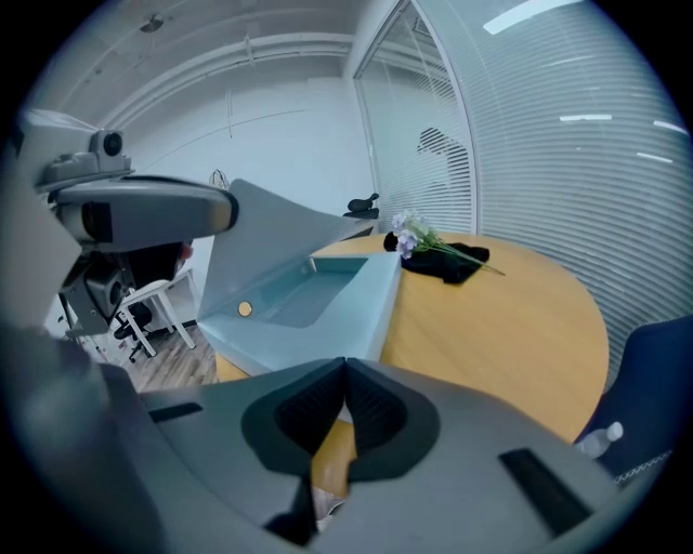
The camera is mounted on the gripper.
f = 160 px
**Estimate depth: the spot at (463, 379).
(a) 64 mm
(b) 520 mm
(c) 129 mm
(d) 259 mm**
(c)

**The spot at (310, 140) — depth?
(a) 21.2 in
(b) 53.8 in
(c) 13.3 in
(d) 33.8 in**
(b)

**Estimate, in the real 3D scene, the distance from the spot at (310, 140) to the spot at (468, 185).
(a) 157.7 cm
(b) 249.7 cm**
(a)

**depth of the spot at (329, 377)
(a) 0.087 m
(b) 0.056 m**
(a)

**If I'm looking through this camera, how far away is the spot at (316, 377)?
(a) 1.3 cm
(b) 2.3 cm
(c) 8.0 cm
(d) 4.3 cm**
(c)

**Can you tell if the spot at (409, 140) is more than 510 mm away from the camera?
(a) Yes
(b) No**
(a)

